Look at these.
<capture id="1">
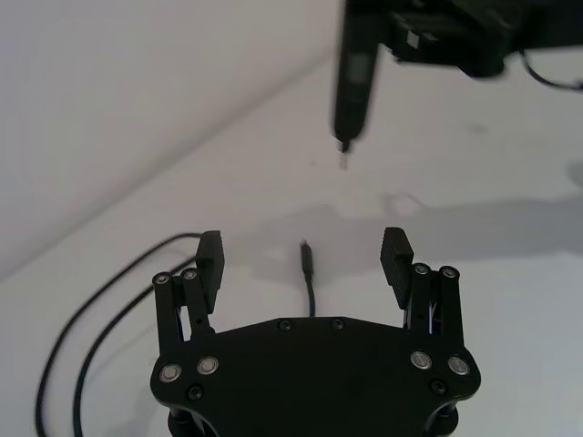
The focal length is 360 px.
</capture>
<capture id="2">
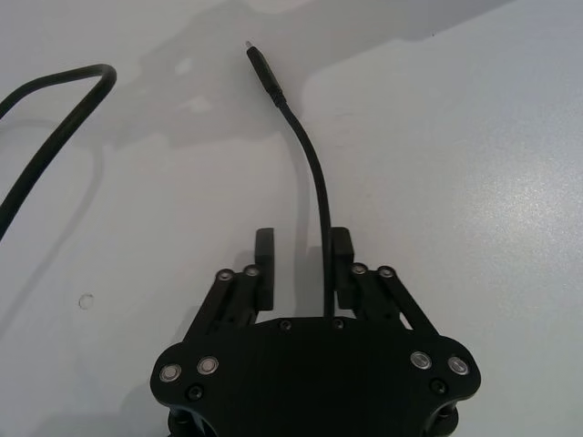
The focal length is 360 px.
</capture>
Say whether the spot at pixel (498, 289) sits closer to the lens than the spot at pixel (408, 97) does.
Yes.
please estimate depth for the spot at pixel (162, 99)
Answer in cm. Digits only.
22.2
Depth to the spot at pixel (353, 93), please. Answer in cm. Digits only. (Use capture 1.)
20.0
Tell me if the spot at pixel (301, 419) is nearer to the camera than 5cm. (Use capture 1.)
No.
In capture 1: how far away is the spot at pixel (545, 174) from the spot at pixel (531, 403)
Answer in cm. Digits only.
27.8
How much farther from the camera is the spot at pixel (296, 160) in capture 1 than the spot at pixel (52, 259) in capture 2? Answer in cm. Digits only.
33.8
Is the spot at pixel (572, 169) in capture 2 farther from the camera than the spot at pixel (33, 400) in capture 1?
No.
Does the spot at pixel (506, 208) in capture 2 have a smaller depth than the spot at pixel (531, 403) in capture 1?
Yes.
